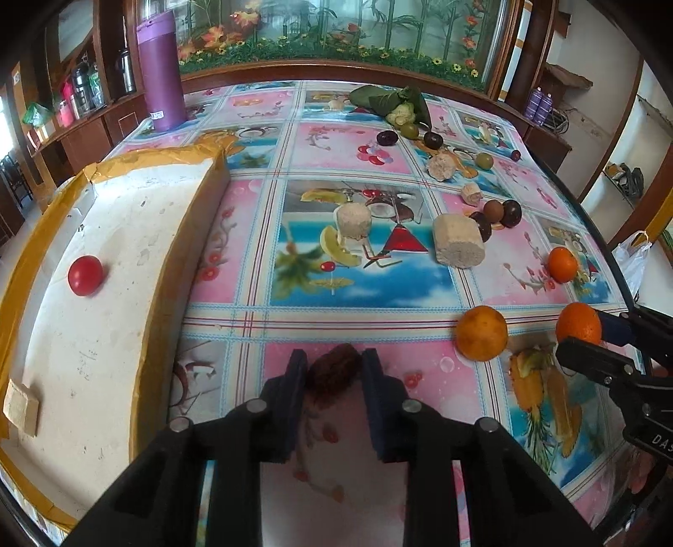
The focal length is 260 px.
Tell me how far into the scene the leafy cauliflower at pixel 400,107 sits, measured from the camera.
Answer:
Roughly 0.291 m.
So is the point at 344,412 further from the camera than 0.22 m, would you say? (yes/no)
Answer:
no
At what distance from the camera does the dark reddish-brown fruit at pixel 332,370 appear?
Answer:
About 0.114 m from the camera.
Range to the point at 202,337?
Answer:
The depth is 0.133 m.
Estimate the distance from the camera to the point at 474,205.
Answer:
It's roughly 0.219 m from the lens.
